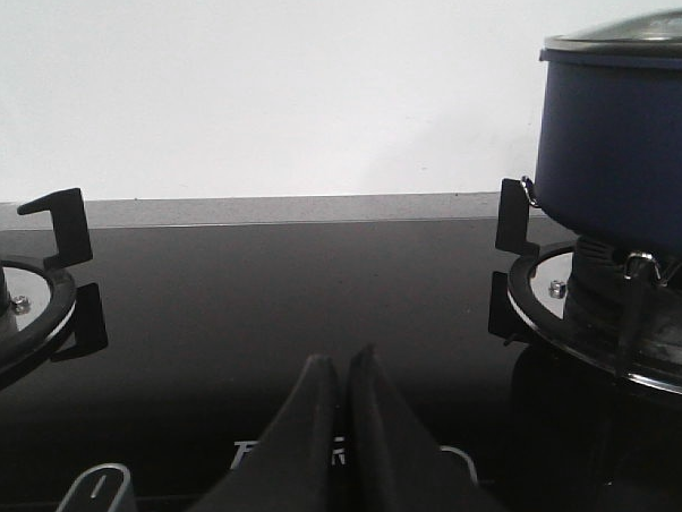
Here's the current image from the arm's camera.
Behind the spot at pixel (518, 230), at a greater camera distance, sits the spot at pixel (369, 122), by 15.9 centimeters.
Looking through the camera, the spot at pixel (262, 508) is about 6.4 centimeters away.
Compared with the spot at pixel (670, 155), the spot at pixel (107, 214) is farther from the lens by 28.6 centimeters.
